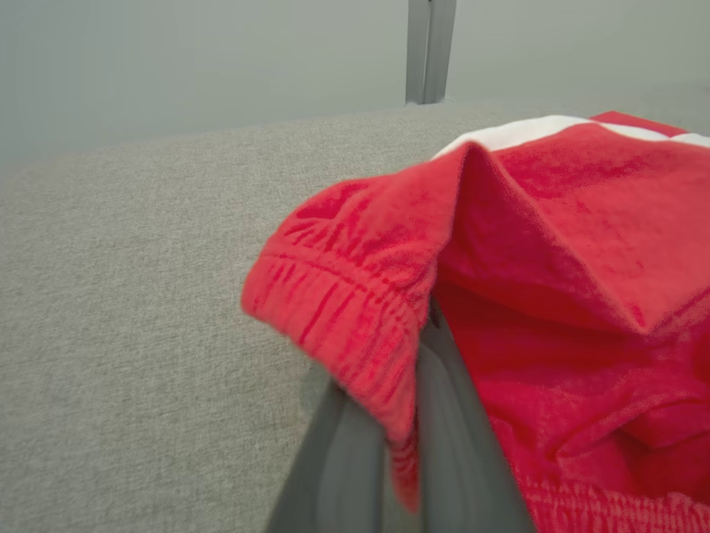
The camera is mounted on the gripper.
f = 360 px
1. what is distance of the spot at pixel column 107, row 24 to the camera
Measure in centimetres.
Around 46.6 cm.
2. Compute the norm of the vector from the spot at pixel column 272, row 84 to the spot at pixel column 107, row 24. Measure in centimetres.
Around 21.7 cm.
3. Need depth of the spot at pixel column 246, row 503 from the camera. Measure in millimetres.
Around 120 mm.
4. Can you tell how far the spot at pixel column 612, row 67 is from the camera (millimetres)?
Around 633 mm.
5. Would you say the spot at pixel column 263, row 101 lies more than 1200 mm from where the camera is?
No.
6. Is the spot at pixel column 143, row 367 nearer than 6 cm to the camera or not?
No.
